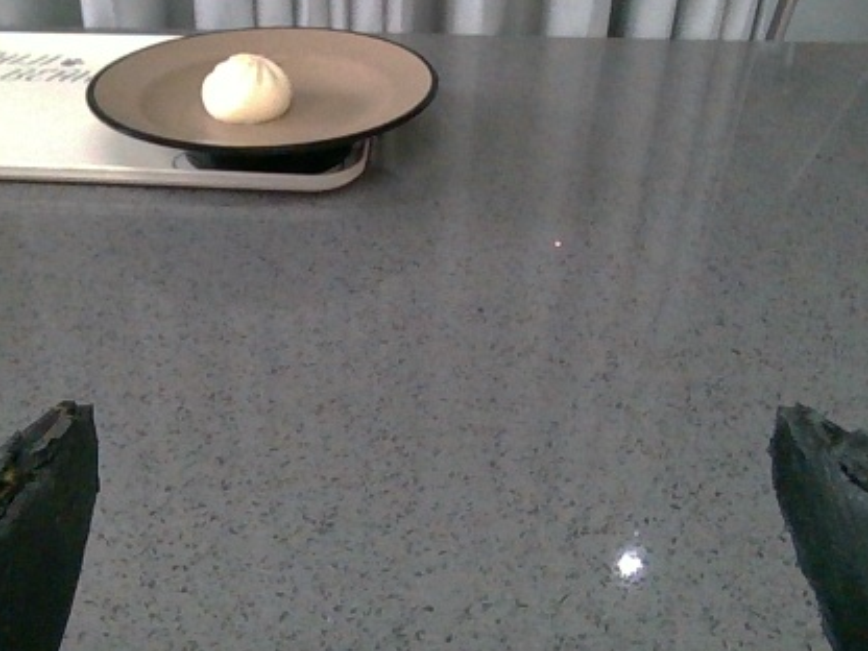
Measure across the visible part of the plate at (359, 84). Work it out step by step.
Real size ≈ 21.6 cm
Edge pixels: (93, 109), (434, 76)
Apparent size = sqrt((434 - 93)^2 + (109 - 76)^2) = 343 px
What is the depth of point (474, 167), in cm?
54.4
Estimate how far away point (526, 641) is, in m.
0.252
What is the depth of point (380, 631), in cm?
25.6
